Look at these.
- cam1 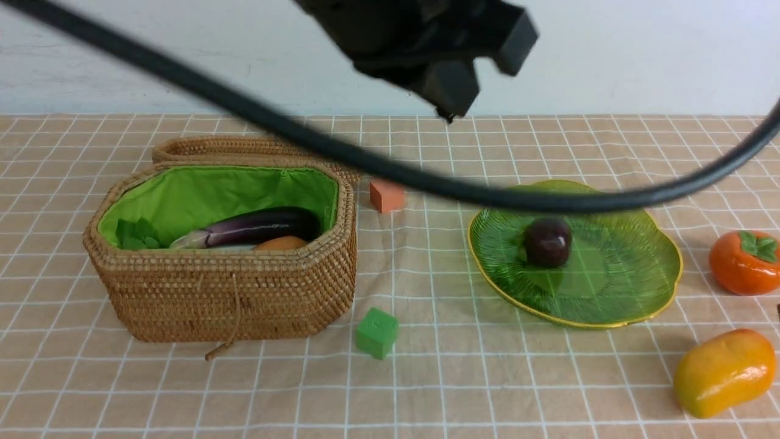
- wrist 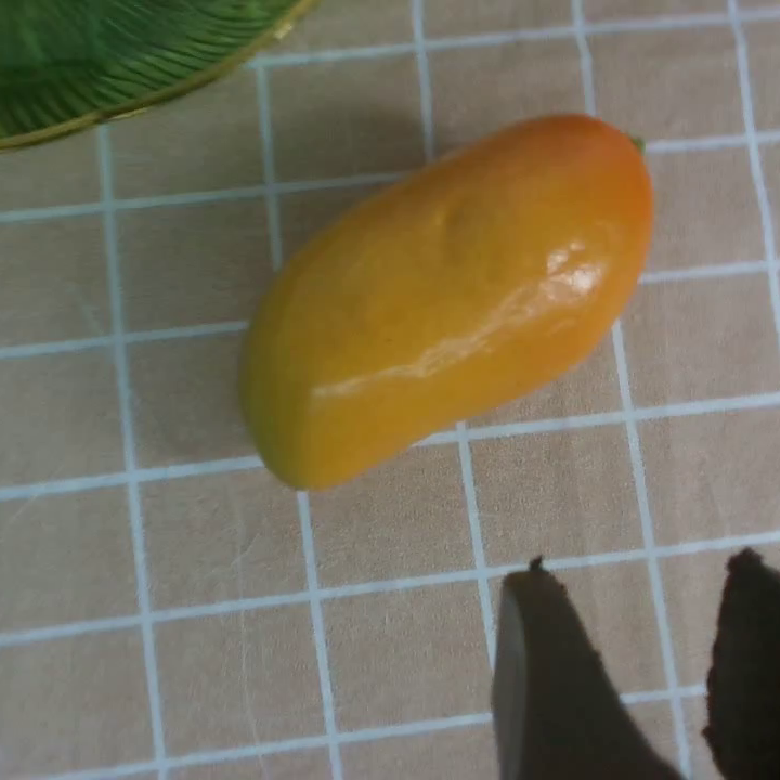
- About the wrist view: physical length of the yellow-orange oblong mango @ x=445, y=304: 4.5 inches
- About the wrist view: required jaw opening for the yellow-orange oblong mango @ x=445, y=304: 2.4 inches
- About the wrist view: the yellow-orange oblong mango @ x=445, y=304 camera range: 9.2 inches
